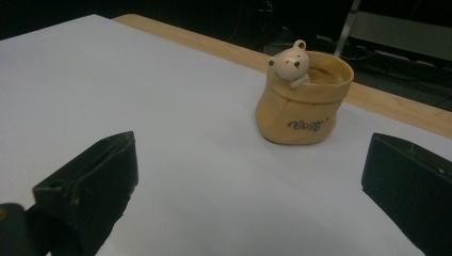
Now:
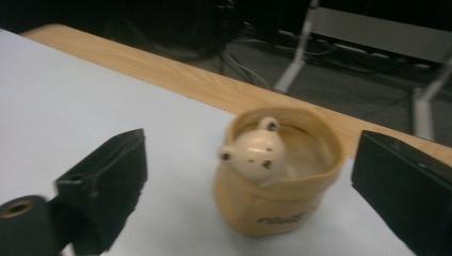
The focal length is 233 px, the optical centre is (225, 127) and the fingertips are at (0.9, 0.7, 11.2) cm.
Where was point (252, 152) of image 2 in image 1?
[288, 59]
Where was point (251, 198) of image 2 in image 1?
[284, 102]
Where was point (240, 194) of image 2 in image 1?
[276, 101]
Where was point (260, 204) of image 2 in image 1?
[290, 107]
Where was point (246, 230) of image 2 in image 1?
[278, 137]
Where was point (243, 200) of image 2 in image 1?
[278, 104]
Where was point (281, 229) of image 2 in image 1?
[305, 140]
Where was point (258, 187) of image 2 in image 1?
[290, 89]
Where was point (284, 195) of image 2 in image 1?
[307, 98]
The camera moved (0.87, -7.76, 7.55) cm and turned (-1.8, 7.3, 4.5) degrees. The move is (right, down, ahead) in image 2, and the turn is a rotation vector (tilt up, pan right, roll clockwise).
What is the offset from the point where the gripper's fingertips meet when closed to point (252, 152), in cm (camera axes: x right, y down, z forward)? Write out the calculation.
In image 1: (288, 59)
Lens distortion: small
With the camera's turn undone = (288, 59) rotated by (1.8, -7.3, -4.5) degrees = (252, 49)
Shift in y = 49 - 152 = -103 px
Pixels from centre = 49 - 127 = -78 px
Depth = (focal length * move down - pixels from centre * move ahead) / shift = (233 * (-7.76) - (-78) * 7.55) / (-103) = (-1808.08 - (-588.9)) / (-103) = -1219.18 / (-103) = 11.8 cm
Right of the camera = (x - centre x) * depth / focal length = (252 - 225) * 11.8 / 233 = 1.4 cm
Down from the camera = (y - centre y) * depth / focal length = (152 - 127) * 11.8 / 233 = 1.3 cm
Offset = (right, down, depth) - fingertips = (1.4, 1.3, 11.8) - (0.9, 0.7, 11.2) = (0.5, 0.6, 0.6) cm
Would the fingertips close on that exact spot? yes
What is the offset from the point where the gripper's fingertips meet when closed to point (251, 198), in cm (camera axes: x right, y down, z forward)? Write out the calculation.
In image 1: (284, 102)
Lens distortion: small
With the camera's turn undone = (284, 102) rotated by (1.8, -7.3, -4.5) degrees = (251, 92)
Shift in y = 92 - 198 = -106 px
Pixels from centre = 92 - 127 = -35 px
Depth = (focal length * move down - pixels from centre * move ahead) / shift = (233 * (-7.76) - (-35) * 7.55) / (-106) = (-1808.08 - (-264.25)) / (-106) = -1543.83 / (-106) = 14.6 cm
Right of the camera = (x - centre x) * depth / focal length = (251 - 225) * 14.6 / 233 = 1.6 cm
Down from the camera = (y - centre y) * depth / focal length = (198 - 127) * 14.6 / 233 = 4.4 cm
Offset = (right, down, depth) - fingertips = (1.6, 4.4, 14.6) - (0.9, 0.7, 11.2) = (0.7, 3.7, 3.4) cm
Would the fingertips close on that exact spot? no
